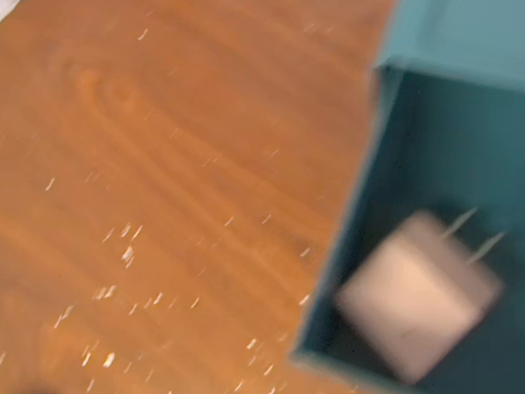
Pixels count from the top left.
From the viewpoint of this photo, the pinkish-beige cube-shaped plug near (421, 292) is 18.6 cm away.
